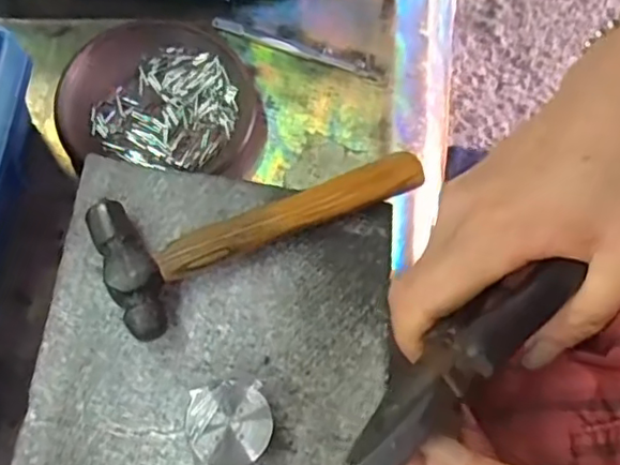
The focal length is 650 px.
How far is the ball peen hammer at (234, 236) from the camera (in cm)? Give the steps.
Edge pixels: (123, 323), (413, 154)
Physical size across the view ~ 15.4 cm
Size in the image = sqrt((413 - 123)**2 + (323 - 154)**2) = 336 px
Distance from the camera = focal length * physical size / size in the image = 650 * 15.4 / 336 = 29.8 cm
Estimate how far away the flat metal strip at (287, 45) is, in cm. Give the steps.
Edge pixels: (212, 20), (383, 78)
Physical size across the view ~ 11.4 cm
Size in the image = sqrt((383 - 212)**2 + (78 - 20)**2) = 181 px
Distance from the camera = focal length * physical size / size in the image = 650 * 11.4 / 181 = 40.9 cm
